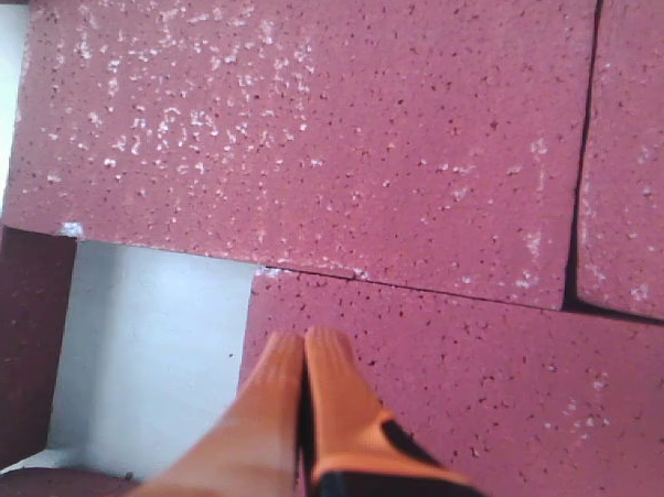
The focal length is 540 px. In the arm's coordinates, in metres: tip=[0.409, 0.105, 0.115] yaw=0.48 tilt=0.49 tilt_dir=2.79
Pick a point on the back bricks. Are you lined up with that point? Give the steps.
Back bricks: at (290, 129)
Spot straight below the gripper: (378, 315)
Offset right in the picture ≈ -0.037 m
Offset up in the picture ≈ 0.070 m
Picture right, in the arm's axes = (cos(yaw), sin(yaw)) = (cos(0.48), sin(0.48)) = (0.887, 0.462)
Picture up, in the arm's axes = (-sin(yaw), cos(yaw)) = (-0.462, 0.887)
Move = offset right * picture right + offset up * picture up = -0.037 * (0.887, 0.462) + 0.070 * (-0.462, 0.887) = (-0.065, 0.045) m
New position = tip + move = (0.409, 0.105) + (-0.065, 0.045) = (0.344, 0.150) m
Length of the move = sqrt((-0.065)^2 + 0.045^2) = 0.079 m
Lined up (within 0.02 m)? 0.079 >= 0.02, so no
